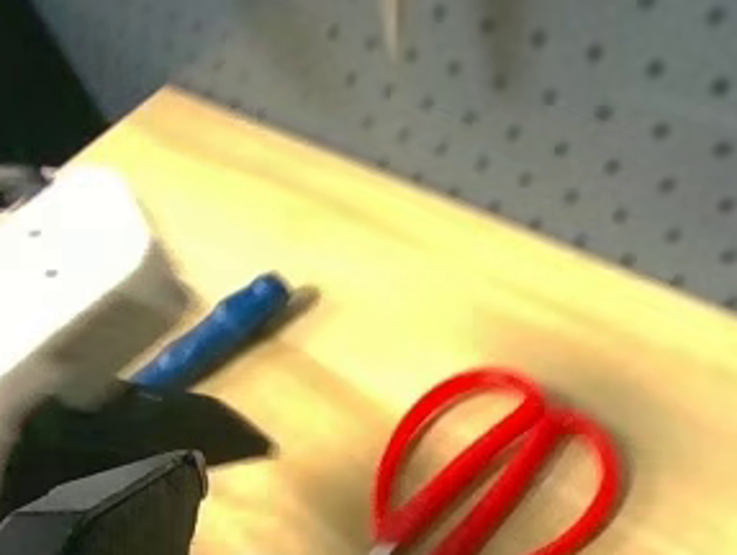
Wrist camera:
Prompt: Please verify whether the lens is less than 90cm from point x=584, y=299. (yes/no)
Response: Yes

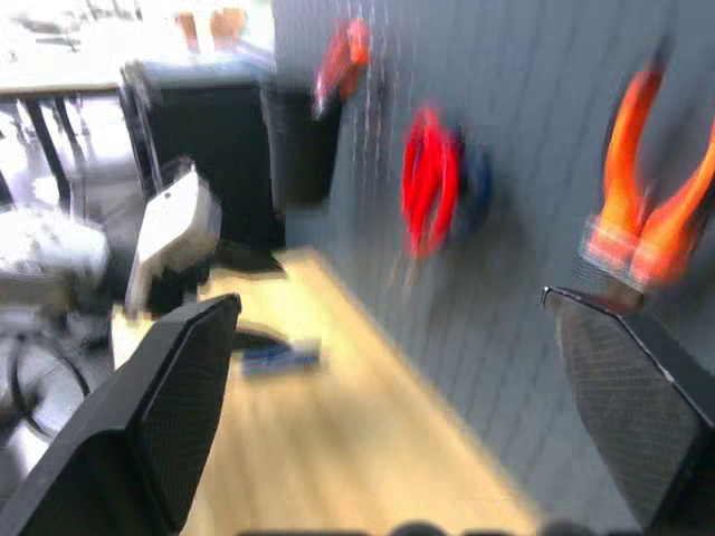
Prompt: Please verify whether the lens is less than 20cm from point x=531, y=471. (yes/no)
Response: No

